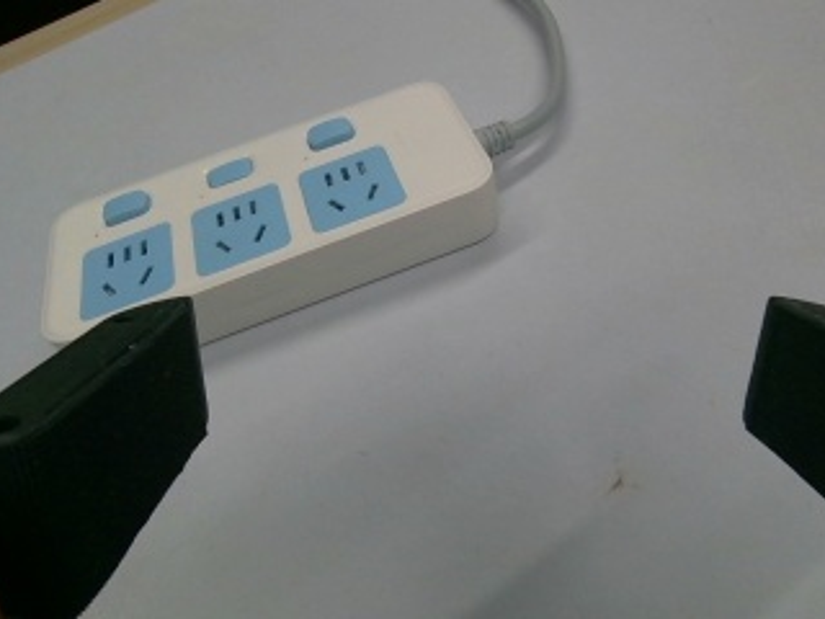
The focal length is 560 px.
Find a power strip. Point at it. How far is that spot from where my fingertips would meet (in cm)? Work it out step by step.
Where the fingertips would meet: at (481, 346), depth: about 11.4 cm
Power strip: at (351, 197), depth: about 19.8 cm
Ahead = object depth - fingertip depth = 19.8 - 11.4 = 8.4 cm
Right of the fingertips: about -3.8 cm
Down from the fingertips: about -4.7 cm
Total distance = sqrt(ahead^2 + right^2 + down^2) = sqrt(8.4^2 + (-3.8)^2 + (-4.7)^2) = 10.3 cm
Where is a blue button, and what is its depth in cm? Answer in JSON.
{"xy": [331, 132], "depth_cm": 21.6}
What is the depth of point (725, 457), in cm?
15.8
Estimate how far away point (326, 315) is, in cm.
20.8
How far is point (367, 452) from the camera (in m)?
0.18
